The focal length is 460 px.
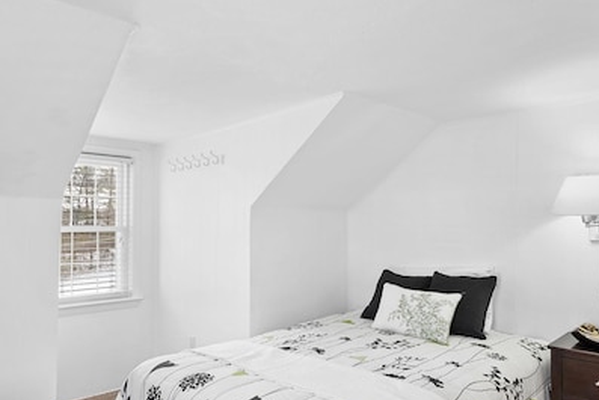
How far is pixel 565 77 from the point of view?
2628 mm

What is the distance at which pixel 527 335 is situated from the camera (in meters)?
3.06

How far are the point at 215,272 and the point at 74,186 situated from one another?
4.71 feet

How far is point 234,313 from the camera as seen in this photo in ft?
11.2

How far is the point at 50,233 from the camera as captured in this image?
2292 millimetres

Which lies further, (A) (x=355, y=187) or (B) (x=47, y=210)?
(A) (x=355, y=187)

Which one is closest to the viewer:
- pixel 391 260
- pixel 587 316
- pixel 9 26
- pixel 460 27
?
pixel 9 26

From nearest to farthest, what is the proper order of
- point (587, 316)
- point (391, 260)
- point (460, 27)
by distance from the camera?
point (460, 27) < point (587, 316) < point (391, 260)

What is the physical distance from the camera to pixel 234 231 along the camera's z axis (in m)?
3.49

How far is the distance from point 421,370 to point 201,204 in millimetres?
2268

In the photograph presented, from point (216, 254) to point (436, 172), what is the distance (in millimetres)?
1809

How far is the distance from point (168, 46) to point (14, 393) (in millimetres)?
1807

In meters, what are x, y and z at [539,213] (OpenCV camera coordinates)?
(1.53, 0.10, 3.10)

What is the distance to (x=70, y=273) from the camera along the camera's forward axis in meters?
3.73

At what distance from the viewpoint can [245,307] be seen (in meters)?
3.34

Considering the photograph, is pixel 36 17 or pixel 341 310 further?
pixel 341 310

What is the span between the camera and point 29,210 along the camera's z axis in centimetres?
222

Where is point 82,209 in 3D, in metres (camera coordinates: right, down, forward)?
(-1.88, 0.08, 3.87)

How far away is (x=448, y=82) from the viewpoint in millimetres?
2701

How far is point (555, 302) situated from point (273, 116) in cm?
218

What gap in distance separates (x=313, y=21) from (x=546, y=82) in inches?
59.6

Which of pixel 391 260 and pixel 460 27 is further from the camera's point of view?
pixel 391 260

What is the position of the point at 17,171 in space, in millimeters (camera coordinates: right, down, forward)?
(-1315, -132, 2076)
